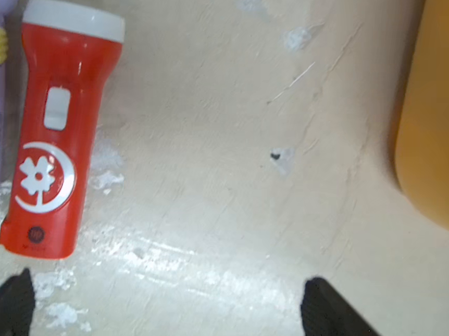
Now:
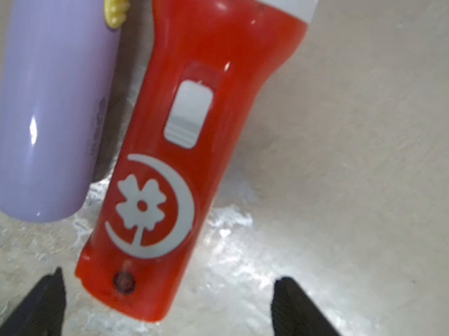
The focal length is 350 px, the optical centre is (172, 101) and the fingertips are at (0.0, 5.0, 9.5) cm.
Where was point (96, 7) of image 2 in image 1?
out of view
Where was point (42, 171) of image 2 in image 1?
out of view
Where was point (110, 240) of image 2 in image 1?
[20, 207]
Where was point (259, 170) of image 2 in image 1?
[121, 142]
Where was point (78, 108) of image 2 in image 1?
out of view
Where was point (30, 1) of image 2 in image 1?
out of view
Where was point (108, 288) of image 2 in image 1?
[25, 242]
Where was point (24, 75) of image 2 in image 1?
out of view
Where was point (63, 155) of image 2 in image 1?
out of view
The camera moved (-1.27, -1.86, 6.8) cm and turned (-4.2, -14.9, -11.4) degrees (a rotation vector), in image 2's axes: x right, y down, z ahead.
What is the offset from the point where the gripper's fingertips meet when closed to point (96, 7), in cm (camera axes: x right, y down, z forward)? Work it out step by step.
Match in image 1: out of view, so can't triangulate
Depth ≈ 10.5 cm
Right of the camera ≈ -2.3 cm
Down from the camera ≈ -2.6 cm
From the fingertips = (right, down, depth) − fingertips = (-2.3, -2.6, 10.5) − (0.0, 5.0, 9.5) = (-2.3, -7.6, 1.0) cm
Would closing now pinch that exact spot? no
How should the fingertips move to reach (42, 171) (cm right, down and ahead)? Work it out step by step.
Match in image 1: out of view, so can't triangulate
Depth ≈ 11.0 cm
Right of the camera = (x − centre x) × depth ÷ focal length = (42 − 172) × 11.0 ÷ 350 = -4.1 cm
Down from the camera = (y − centre y) × depth ÷ focal length = (171 − 101) × 11.0 ÷ 350 = 2.2 cm
From the fingertips = (right, down, depth) − fingertips = (-4.1, 2.2, 11.0) − (0.0, 5.0, 9.5) = (-4.1, -2.8, 1.5) cm
Would closing now pinch that exact spot? no
